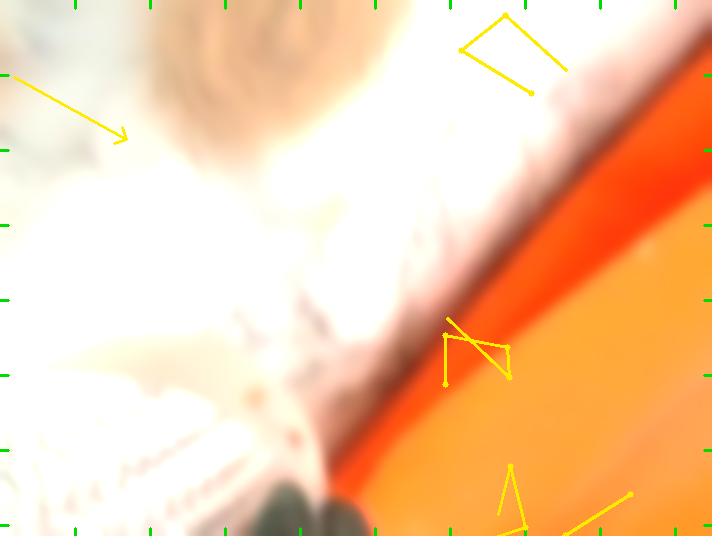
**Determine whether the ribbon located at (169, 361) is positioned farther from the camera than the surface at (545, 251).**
No

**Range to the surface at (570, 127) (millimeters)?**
Roughly 223 mm from the viewpoint.

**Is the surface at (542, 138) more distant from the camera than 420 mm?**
No

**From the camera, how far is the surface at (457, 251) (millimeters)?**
Around 227 mm.

